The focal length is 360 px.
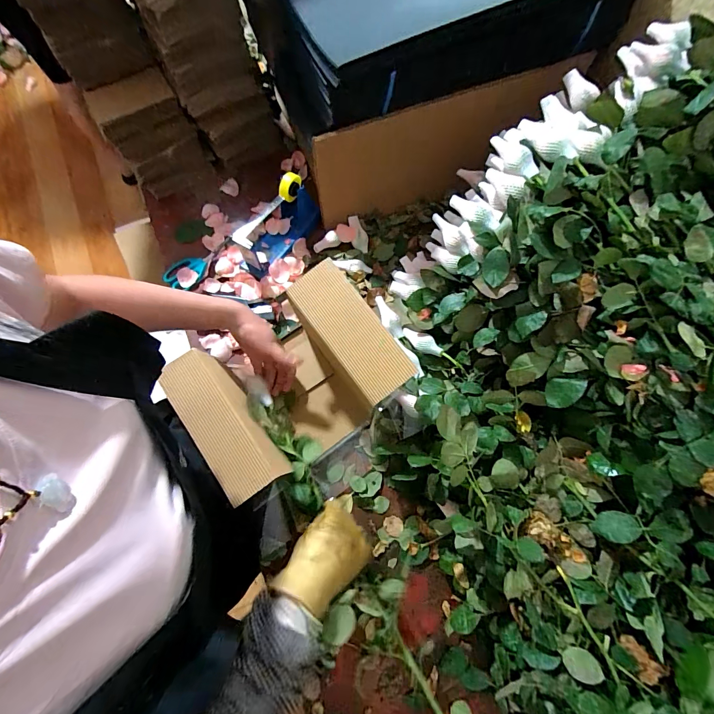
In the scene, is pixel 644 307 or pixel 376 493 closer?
pixel 644 307

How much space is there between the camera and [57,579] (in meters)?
0.192

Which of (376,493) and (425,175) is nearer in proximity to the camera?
(376,493)

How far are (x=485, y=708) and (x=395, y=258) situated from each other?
0.766 m

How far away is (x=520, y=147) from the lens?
0.491 meters

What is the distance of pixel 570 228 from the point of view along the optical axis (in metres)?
0.446

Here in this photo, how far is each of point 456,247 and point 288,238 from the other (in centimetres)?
34.7

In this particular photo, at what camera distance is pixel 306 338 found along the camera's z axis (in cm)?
66.9

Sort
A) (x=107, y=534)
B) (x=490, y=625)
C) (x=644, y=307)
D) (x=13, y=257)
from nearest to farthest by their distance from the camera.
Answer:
(x=107, y=534)
(x=13, y=257)
(x=644, y=307)
(x=490, y=625)

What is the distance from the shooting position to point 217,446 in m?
0.475

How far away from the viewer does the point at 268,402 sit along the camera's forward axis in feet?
2.032

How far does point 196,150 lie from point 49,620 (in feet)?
2.666

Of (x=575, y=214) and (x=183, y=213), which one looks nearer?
(x=575, y=214)

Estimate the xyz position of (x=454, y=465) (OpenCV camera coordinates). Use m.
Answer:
(0.132, 0.147, 0.489)

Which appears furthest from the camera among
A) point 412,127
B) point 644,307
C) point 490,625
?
point 412,127

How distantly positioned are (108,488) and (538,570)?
502 millimetres

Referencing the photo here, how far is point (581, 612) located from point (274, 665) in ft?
1.217

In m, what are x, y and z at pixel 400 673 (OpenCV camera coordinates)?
(0.066, 0.481, 0.548)

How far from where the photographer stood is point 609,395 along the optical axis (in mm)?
468

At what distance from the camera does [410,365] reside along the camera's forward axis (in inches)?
19.07

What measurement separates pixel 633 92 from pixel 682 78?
0.056m

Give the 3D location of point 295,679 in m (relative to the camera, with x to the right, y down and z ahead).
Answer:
(-0.064, 0.335, 0.374)

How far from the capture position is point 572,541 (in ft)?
1.601
